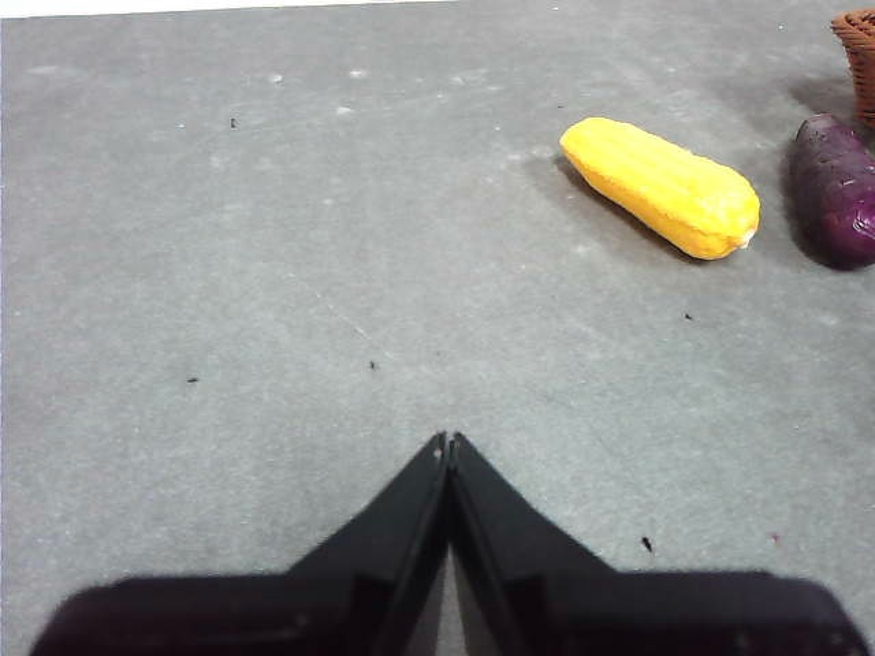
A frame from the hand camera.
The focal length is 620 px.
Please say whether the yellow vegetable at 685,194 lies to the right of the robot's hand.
Yes.
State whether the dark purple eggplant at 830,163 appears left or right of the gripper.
Right.
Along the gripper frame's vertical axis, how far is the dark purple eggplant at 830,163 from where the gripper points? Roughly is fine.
4 cm up.
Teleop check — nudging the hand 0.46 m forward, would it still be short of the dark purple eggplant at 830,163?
No.
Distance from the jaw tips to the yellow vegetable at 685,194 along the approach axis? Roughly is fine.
19 cm.
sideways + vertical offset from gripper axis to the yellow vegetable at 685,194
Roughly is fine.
12 cm right; 3 cm up.
